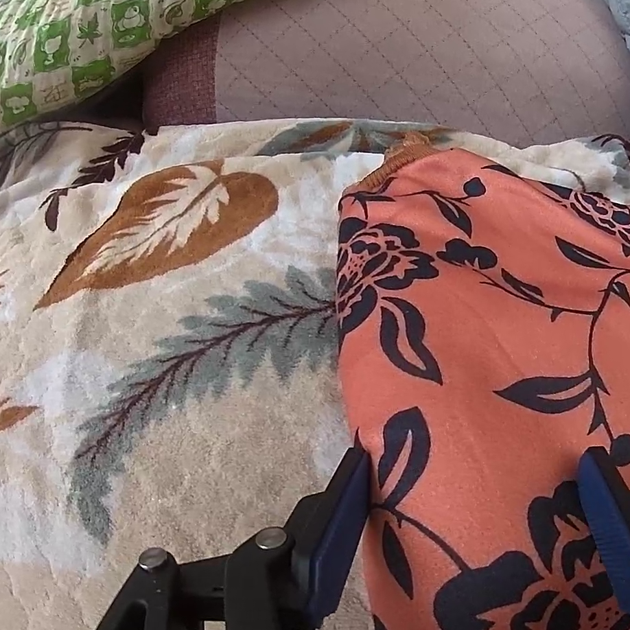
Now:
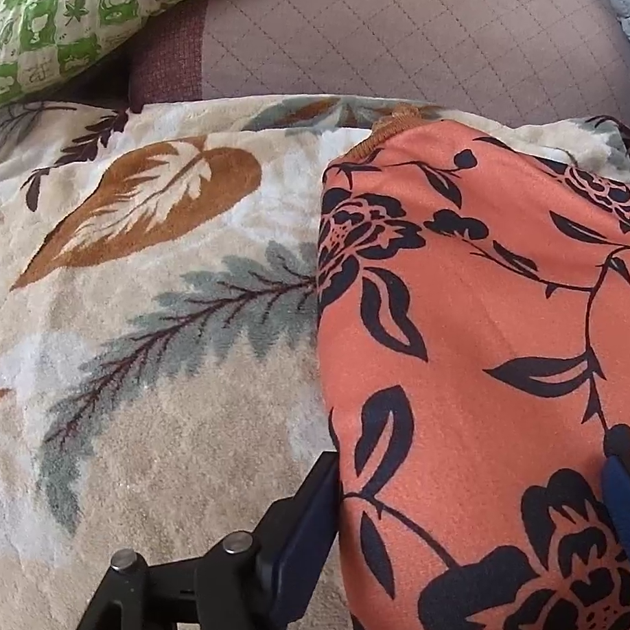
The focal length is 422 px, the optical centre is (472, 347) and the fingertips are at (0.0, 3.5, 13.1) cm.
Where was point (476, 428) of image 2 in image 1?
[485, 443]
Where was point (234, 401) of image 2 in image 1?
[260, 421]
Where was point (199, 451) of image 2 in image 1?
[228, 468]
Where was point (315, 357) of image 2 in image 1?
[335, 380]
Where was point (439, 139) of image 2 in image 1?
[449, 168]
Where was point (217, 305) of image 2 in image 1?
[241, 329]
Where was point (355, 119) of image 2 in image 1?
[368, 143]
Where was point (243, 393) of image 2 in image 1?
[268, 414]
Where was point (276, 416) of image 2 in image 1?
[300, 436]
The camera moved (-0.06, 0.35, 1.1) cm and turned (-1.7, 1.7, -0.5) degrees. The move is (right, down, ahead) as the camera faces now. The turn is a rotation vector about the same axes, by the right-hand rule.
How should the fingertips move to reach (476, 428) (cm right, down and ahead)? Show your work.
In image 1: (485, 443)
Lens distortion: small
Corrected for the turn = (485, 443) rotated by (1.7, -1.7, 0.5) degrees = (472, 430)
Disparity in x = 472 - 476 = -4 px, too small to triangulate
Depth by eye ≈ 10.4 cm
Right of the camera = (x - centre x) * depth / focal length = (476 - 472) * 10.4 / 422 = 0.1 cm
Down from the camera = (y - centre y) * depth / focal length = (428 - 347) * 10.4 / 422 = 2.0 cm
From the fingertips = (right, down, depth) - fingertips = (0.1, 2.0, 10.4) - (0.0, 3.5, 13.1) = (0.1, -1.5, -2.7) cm
Between the fingers? no
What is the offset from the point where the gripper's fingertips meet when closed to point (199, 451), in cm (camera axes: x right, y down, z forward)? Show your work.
In image 1: (228, 468)
Lens distortion: too large to triangulate
Depth by eye ≈ 12.3 cm
Right of the camera ≈ -9.7 cm
Down from the camera ≈ 3.7 cm
From the fingertips = (right, down, depth) - fingertips = (-9.7, 3.7, 12.3) - (0.0, 3.5, 13.1) = (-9.7, 0.2, -0.8) cm
Between the fingers? no
